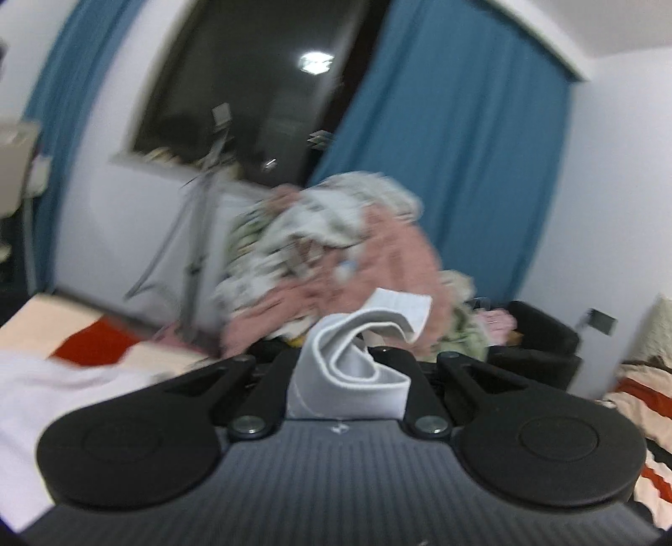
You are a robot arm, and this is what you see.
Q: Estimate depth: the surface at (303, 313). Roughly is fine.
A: About 96 centimeters.
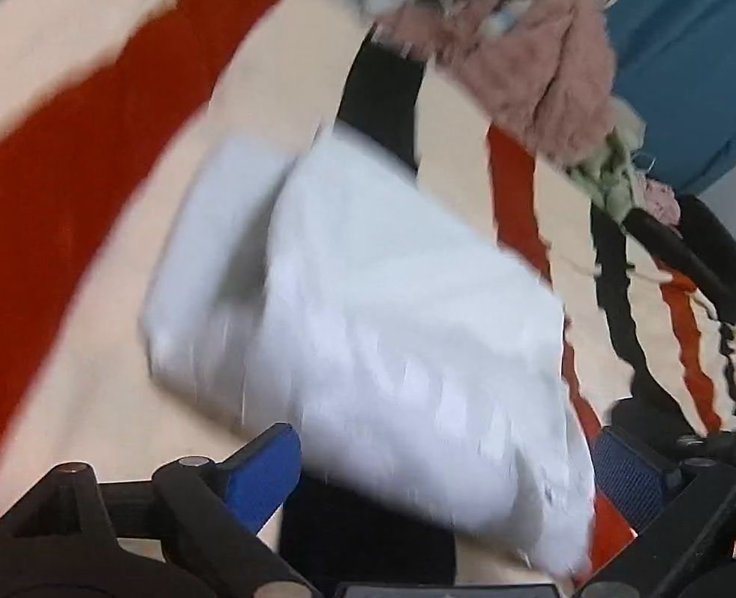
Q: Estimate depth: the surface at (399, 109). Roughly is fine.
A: About 58 centimeters.
